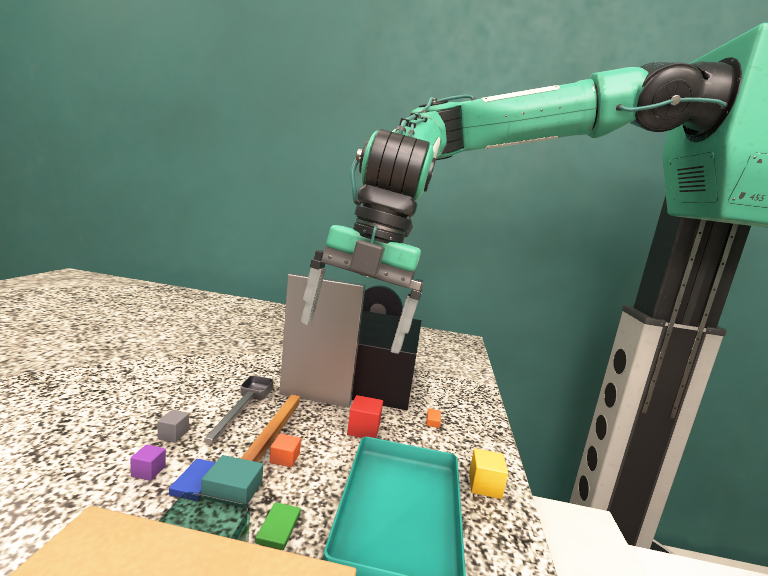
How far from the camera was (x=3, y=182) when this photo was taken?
152.1 cm

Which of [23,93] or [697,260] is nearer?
[697,260]

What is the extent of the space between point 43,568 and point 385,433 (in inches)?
19.08

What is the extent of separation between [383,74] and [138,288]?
105.6 cm

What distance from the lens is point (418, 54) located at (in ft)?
4.032

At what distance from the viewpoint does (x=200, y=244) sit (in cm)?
146.3

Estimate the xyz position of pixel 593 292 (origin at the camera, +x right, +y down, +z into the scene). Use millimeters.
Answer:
(695, 15, 1307)

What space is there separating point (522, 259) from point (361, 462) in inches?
37.19

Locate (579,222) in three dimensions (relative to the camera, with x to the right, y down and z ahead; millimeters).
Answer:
(629, -211, 1268)

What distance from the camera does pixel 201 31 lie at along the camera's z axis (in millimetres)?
1303

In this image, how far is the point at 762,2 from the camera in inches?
42.70

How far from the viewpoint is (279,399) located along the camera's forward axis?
2.451ft

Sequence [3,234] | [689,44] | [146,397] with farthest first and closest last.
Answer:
[3,234] → [689,44] → [146,397]

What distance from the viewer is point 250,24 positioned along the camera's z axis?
1278 millimetres

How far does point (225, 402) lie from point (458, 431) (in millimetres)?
427

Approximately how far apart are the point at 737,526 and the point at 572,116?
1641 millimetres

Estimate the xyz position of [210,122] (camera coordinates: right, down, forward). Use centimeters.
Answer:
(-60.0, -57.3, 136.3)

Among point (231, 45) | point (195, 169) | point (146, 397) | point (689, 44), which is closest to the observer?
point (146, 397)

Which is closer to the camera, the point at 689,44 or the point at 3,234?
the point at 689,44

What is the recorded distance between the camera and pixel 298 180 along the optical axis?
1363 mm

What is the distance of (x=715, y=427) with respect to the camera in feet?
4.415

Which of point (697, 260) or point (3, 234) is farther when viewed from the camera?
point (3, 234)

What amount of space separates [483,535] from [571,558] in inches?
6.04
